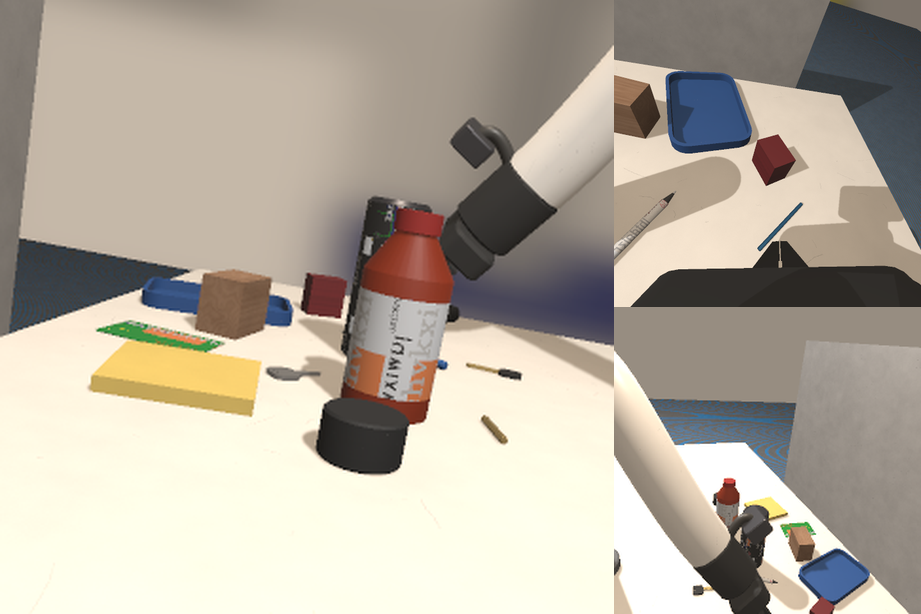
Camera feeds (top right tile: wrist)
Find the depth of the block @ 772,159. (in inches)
The depth of the block @ 772,159 is 7.2 inches.

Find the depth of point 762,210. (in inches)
The depth of point 762,210 is 7.6 inches.

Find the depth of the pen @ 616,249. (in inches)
The depth of the pen @ 616,249 is 5.6 inches.

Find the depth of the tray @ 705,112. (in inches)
The depth of the tray @ 705,112 is 9.9 inches.

